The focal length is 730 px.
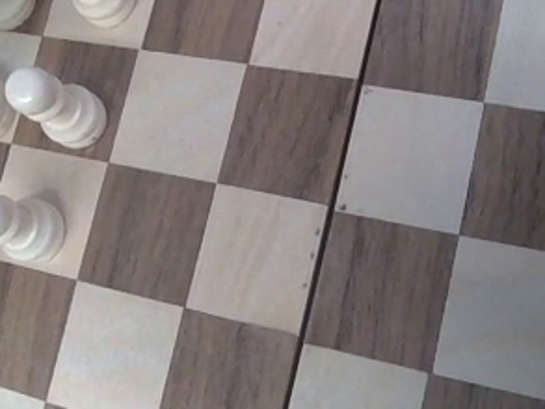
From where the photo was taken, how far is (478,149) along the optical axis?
16.3 centimetres

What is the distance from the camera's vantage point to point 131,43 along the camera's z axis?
18.9cm

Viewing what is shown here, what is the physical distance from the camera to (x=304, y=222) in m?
0.168

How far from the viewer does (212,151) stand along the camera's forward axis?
0.177 meters

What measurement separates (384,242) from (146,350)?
6.1cm

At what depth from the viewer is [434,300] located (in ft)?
0.521

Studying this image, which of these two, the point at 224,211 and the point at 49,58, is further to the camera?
the point at 49,58

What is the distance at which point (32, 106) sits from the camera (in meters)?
0.163

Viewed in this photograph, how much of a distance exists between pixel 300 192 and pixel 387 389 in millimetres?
48

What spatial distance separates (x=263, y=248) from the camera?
16.9cm

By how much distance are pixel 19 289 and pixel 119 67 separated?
62mm

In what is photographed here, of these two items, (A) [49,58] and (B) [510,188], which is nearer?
(B) [510,188]

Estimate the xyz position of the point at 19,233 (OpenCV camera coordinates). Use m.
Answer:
(-0.059, 0.007, 0.168)

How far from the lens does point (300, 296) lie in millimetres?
165

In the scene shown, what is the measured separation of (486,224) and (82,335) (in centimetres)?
9.8

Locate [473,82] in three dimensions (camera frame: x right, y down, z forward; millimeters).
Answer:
(45, -27, 166)

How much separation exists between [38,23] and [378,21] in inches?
3.62

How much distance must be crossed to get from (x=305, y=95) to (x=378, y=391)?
70 millimetres

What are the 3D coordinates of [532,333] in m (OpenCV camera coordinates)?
(0.055, 0.027, 0.153)

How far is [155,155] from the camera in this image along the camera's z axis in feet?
0.592
